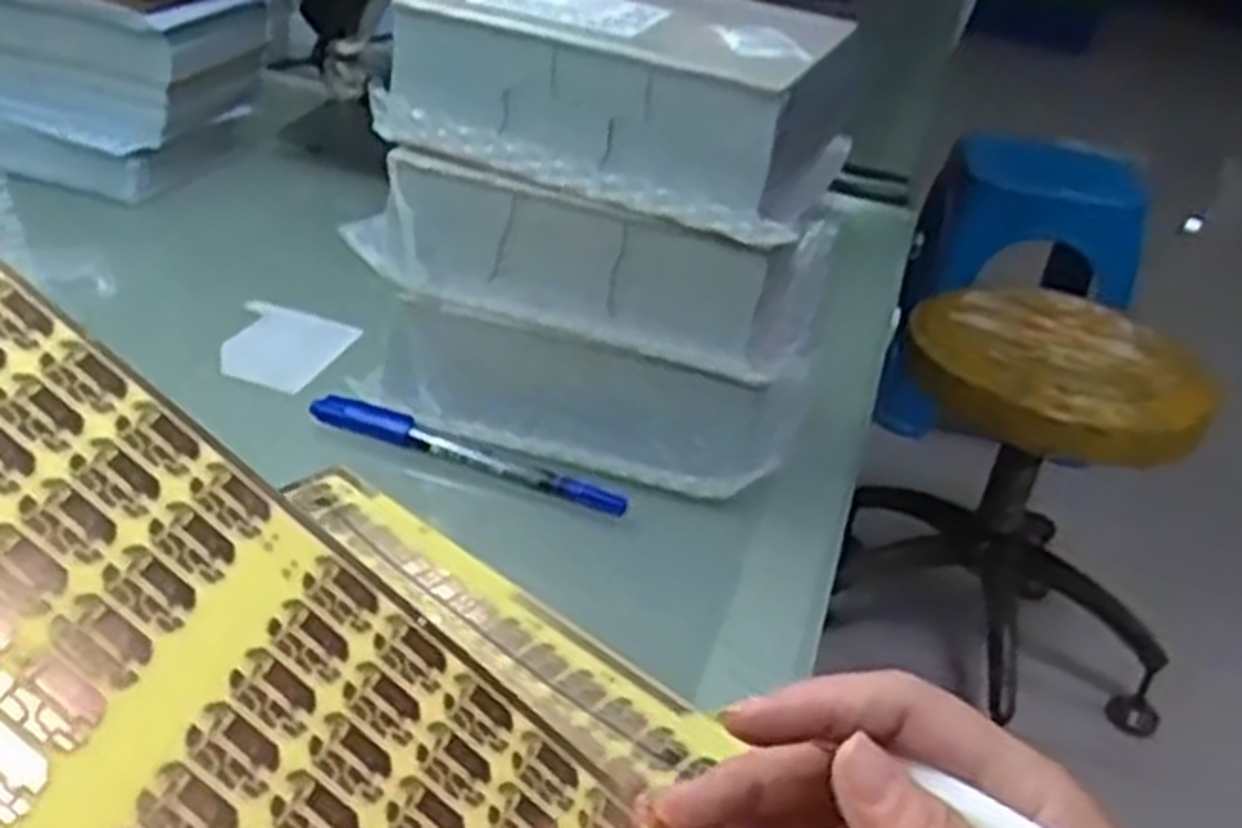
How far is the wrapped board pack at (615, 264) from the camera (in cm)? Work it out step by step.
Opposite edges: (348, 228), (805, 308)
Physical size across the line of sight ≈ 19.6 cm
Apparent size = √((805 − 348)² + (308 − 228)²) = 464 px
Focal length ≈ 1270 px
Distance = focal length × physical size / apparent size = 1270 × 19.6 / 464 = 53.6 cm
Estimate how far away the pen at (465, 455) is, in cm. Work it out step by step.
Opposite edges: (311, 401), (629, 503)
Physical size across the line of sight ≈ 13.8 cm
Apparent size = √((629 − 311)² + (503 − 401)²) = 334 px
Distance = focal length × physical size / apparent size = 1270 × 13.8 / 334 = 52.5 cm
